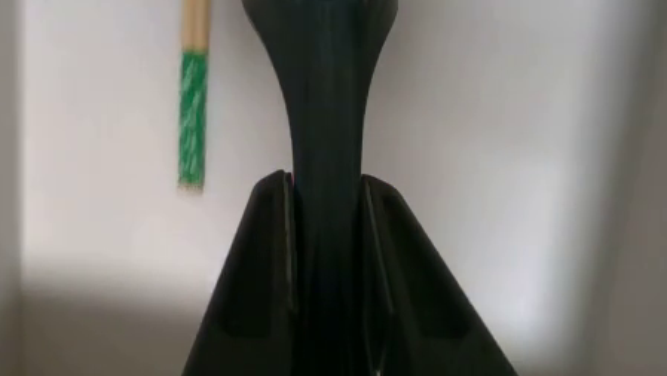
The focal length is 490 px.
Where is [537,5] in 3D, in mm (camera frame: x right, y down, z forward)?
(102, -92, 257)

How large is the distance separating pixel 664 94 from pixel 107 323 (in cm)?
32.0

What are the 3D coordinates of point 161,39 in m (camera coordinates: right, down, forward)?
(-0.093, -0.080, 0.255)

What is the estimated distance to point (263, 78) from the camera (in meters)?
0.259

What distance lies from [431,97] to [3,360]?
0.957 ft

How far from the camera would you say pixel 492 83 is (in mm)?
261

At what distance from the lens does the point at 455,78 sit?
261mm

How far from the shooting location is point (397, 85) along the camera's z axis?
10.24 inches

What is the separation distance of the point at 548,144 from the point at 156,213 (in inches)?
8.50

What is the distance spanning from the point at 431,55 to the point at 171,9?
5.47 inches

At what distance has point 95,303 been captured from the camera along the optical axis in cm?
27.9

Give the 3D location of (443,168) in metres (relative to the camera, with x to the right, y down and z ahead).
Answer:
(0.057, -0.010, 0.265)

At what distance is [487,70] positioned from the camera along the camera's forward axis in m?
0.260

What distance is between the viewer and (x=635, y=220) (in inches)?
9.94

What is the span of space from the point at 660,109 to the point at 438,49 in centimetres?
10.6

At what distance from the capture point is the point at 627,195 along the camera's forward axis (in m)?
0.259

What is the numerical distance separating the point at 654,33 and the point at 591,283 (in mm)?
129

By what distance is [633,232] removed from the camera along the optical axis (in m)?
0.253
